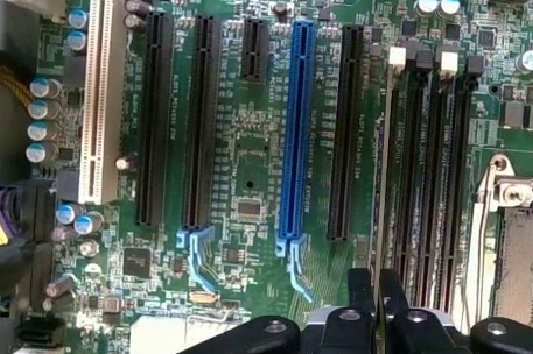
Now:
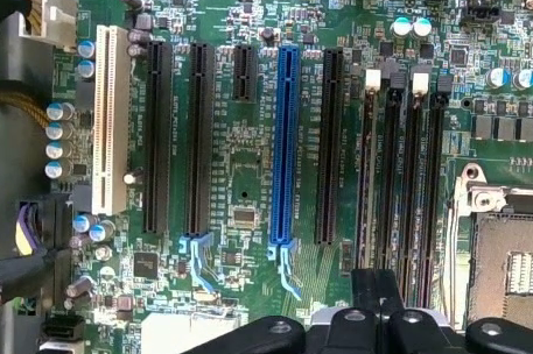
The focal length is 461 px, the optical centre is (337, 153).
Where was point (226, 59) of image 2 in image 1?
[234, 35]
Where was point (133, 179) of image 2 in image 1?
[126, 165]
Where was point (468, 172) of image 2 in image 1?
[495, 164]
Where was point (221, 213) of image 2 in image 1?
[223, 205]
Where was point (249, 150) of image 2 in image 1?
[256, 136]
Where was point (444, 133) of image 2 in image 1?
[471, 121]
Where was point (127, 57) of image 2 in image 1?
[124, 28]
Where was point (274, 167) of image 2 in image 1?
[285, 154]
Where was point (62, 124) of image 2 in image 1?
[47, 102]
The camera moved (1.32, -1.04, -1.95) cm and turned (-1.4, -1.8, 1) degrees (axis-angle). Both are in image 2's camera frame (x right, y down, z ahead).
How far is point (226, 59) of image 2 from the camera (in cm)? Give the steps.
In image 1: (234, 35)
Lens distortion: small
Corrected for the turn = (234, 35) rotated by (1.4, 1.8, -1) degrees = (246, 25)
Parallax in y = 25 - 59 = -34 px
Pixels from centre = 25 - 153 = -128 px
Depth = (focal length * move down - pixels from centre * move ahead) / parallax = (461 * (-1.04) - (-128) * (-1.95)) / (-34) = (-479.44 - 249.6) / (-34) = -729.04 / (-34) = 21.4 cm
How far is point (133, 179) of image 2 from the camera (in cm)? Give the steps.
In image 1: (126, 165)
Lens distortion: small
Corrected for the turn = (126, 165) rotated by (1.4, 1.8, -1) degrees = (143, 157)
Parallax in y = 157 - 179 = -22 px
Pixels from centre = 157 - 153 = 4 px
Depth = (focal length * move down - pixels from centre * move ahead) / parallax = (461 * (-1.04) - 4 * (-1.95)) / (-22) = (-479.44 - (-7.8)) / (-22) = -471.64 / (-22) = 21.4 cm
